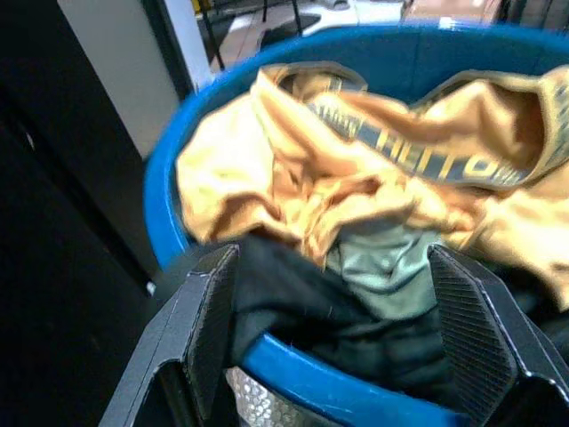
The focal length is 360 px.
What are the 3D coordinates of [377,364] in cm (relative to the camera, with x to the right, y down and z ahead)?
(4.4, 7.4, 17.8)

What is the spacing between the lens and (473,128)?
0.24 meters

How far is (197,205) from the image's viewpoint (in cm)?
18.5

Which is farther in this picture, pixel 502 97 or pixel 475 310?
pixel 502 97

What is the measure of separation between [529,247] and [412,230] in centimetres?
5.4

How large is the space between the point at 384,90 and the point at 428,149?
0.333ft

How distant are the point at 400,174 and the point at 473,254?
67 millimetres

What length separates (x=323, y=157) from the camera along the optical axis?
0.24 meters

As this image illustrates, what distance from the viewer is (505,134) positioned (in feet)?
0.71

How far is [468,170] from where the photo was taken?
228 mm

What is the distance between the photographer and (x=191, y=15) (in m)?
1.08

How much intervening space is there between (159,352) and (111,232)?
0.31 m

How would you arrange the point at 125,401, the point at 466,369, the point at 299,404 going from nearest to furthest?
1. the point at 125,401
2. the point at 466,369
3. the point at 299,404

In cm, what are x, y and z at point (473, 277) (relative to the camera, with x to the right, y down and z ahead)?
(4.5, 1.5, 8.8)

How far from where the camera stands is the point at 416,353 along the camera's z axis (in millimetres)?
177

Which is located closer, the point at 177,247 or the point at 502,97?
the point at 177,247

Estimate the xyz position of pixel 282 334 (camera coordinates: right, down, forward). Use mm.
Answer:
(-2, 47, 139)

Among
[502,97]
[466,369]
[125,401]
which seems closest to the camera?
[125,401]

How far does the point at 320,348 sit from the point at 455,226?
0.10m

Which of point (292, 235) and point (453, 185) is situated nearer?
point (292, 235)

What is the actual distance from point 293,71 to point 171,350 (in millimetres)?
251

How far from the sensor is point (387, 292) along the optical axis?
180 millimetres

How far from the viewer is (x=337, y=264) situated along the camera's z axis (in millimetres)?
192
